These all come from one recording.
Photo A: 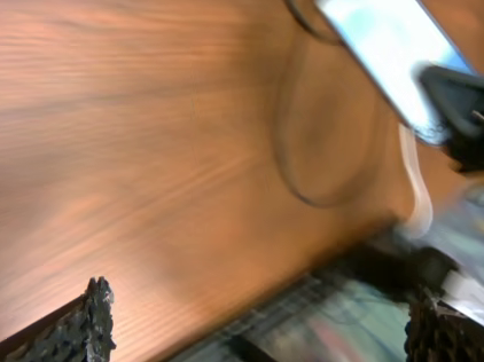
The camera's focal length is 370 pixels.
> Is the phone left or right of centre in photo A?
right
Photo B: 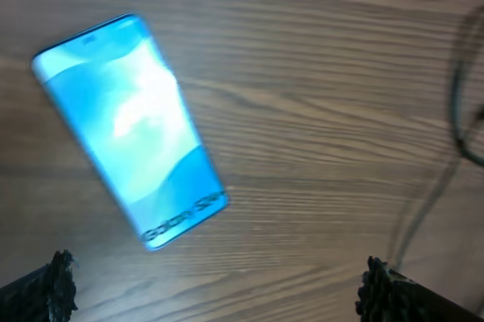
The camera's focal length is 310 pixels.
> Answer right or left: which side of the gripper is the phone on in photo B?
left
